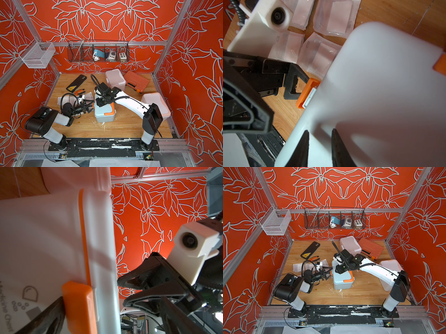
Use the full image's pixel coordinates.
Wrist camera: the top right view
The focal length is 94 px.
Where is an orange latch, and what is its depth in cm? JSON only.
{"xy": [306, 94], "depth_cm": 13.0}
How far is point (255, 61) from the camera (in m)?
0.129
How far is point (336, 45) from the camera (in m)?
0.249
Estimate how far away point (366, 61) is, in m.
0.087
